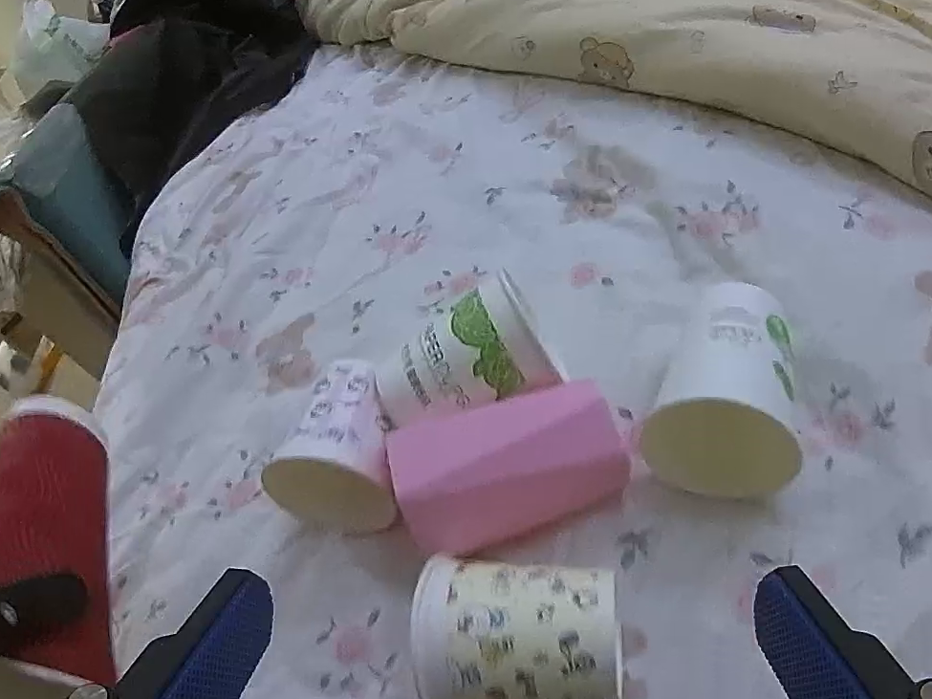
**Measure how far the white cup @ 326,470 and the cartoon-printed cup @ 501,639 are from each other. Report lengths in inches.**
The distance is about 4.7 inches.

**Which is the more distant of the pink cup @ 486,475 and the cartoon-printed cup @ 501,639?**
It's the pink cup.

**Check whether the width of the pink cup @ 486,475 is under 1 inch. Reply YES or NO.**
NO

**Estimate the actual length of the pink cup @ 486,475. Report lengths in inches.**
It comes to about 3.7 inches.

